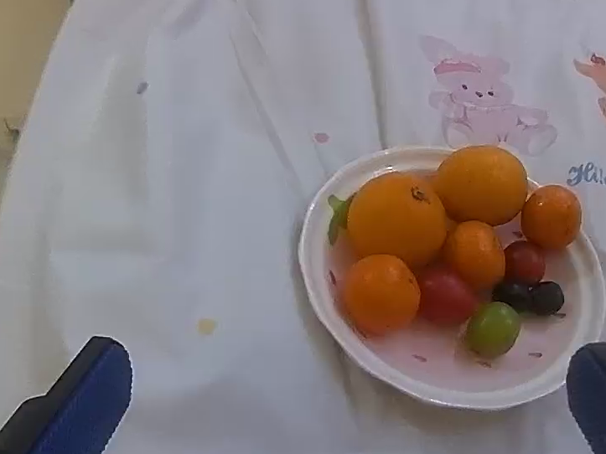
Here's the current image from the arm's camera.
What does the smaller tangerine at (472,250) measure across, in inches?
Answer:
That'd be about 1.7 inches.
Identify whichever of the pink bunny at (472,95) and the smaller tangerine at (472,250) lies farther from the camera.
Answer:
It would be the pink bunny.
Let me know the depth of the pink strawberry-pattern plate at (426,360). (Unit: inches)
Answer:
It's about 11.2 inches away.
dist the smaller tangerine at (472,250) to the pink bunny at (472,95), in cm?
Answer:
Approximately 19.1 centimetres.
